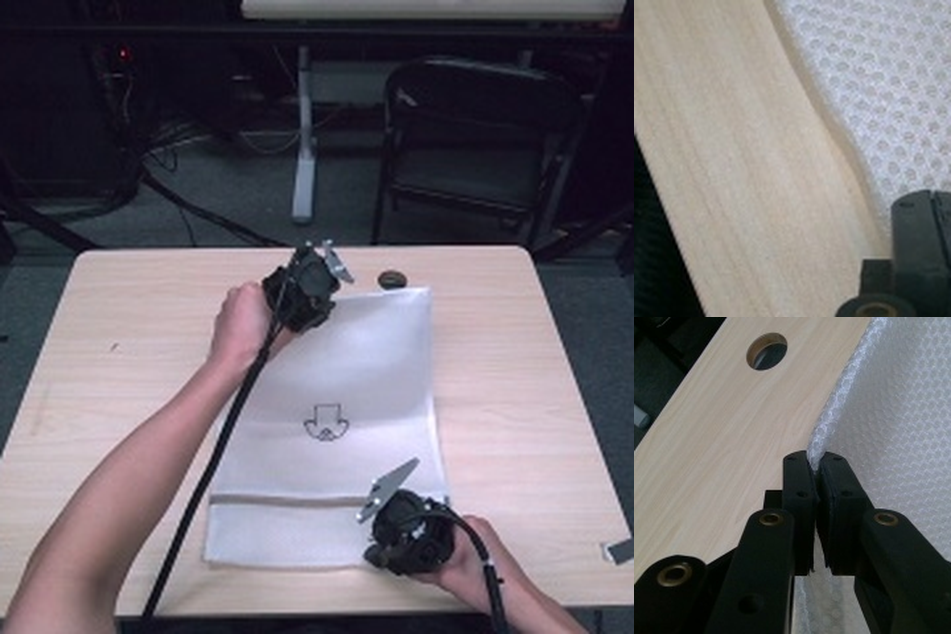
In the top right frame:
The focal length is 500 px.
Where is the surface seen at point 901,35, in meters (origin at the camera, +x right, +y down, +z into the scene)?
(0.026, -0.029, 0.118)

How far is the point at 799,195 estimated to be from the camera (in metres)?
0.120

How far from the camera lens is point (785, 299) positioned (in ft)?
0.382

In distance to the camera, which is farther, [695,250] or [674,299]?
[674,299]

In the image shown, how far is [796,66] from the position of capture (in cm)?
12.7

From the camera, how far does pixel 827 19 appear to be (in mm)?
126

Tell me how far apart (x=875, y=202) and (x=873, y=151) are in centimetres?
1.2

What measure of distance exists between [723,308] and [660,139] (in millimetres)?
45

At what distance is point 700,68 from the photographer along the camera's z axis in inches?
5.35

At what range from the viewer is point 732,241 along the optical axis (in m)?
0.124

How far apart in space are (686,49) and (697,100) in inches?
0.56

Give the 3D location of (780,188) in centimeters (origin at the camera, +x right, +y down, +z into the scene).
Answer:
(-0.2, 0.7, 12.2)

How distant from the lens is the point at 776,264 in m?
0.119

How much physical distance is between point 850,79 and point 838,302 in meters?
0.052

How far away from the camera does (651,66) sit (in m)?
0.141

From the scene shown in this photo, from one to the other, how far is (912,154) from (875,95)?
0.016 meters

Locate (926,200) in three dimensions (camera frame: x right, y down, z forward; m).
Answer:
(0.024, 0.007, 0.088)

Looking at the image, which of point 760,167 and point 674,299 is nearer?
point 760,167

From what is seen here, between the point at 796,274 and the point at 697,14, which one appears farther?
the point at 697,14

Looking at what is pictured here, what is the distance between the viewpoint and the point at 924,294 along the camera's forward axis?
0.064 m
